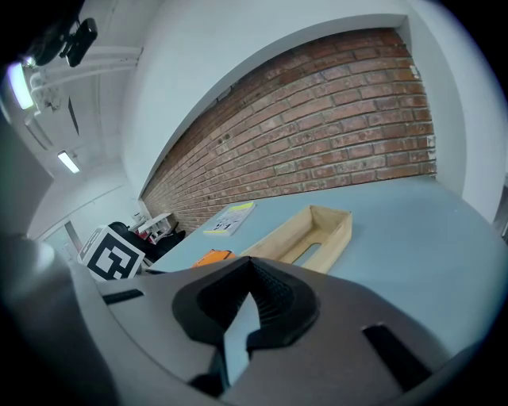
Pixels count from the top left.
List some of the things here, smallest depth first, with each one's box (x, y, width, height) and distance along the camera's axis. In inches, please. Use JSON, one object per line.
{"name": "wooden box", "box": [242, 205, 110, 69], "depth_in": 10.7}
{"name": "white and yellow booklet", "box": [203, 201, 53, 35], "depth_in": 24.2}

